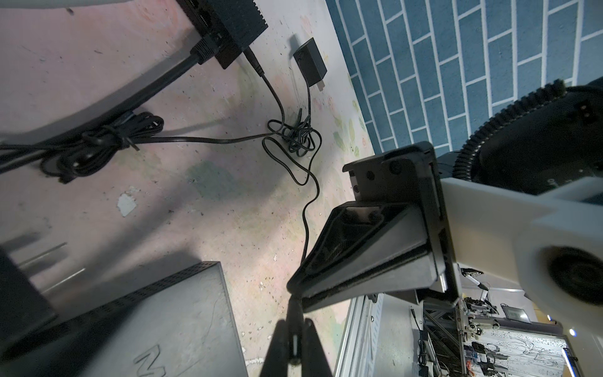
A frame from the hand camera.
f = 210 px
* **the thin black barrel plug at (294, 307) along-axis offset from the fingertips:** 0.008 m
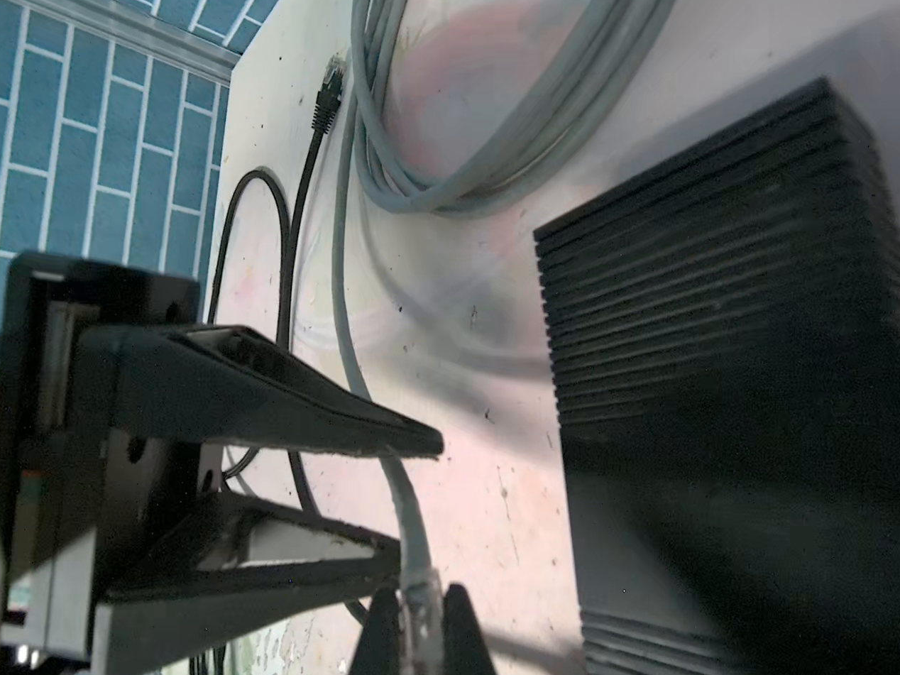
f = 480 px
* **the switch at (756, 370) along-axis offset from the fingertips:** 0.013 m
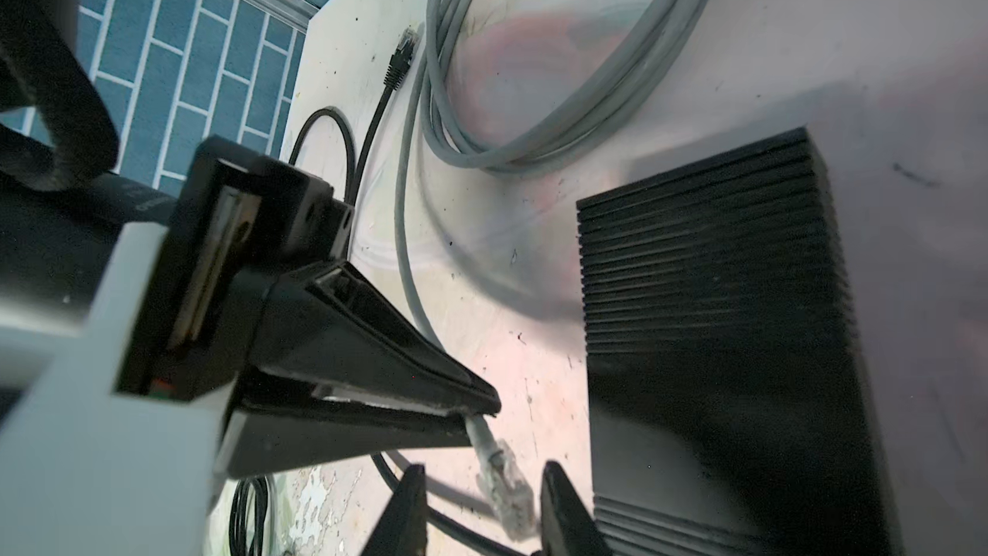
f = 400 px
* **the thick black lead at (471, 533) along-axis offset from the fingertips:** 0.048 m
